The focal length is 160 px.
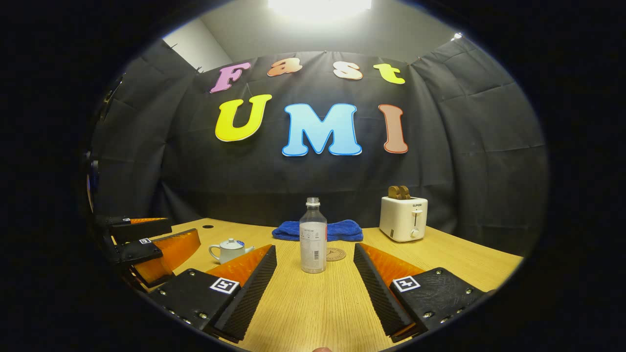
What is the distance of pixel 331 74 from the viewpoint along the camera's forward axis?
2.338 ft

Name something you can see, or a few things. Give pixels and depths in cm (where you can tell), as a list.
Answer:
- toaster (404, 218): 41.6 cm
- water bottle (313, 242)
- coaster (335, 254): 38.3 cm
- tabletop (313, 303)

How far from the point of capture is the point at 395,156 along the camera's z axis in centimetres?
66.8

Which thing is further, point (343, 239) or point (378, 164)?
point (378, 164)

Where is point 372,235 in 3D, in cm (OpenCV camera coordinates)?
(22.4, 24.2, 53.4)

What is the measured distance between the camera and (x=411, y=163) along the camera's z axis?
66.4 centimetres

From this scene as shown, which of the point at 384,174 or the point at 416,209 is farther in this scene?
the point at 384,174

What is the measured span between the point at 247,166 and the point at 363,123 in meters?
0.584

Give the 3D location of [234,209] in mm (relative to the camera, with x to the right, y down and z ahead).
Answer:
(-384, 160, 672)

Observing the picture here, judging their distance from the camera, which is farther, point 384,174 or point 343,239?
point 384,174

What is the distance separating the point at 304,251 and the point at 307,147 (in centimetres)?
48.8

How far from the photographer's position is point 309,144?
656mm

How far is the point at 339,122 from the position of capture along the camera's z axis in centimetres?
66.7

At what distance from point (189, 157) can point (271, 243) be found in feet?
2.290

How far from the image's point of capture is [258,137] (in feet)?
2.169

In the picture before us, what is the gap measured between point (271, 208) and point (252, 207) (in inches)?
3.63

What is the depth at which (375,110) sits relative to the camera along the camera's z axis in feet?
2.247

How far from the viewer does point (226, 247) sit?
259mm
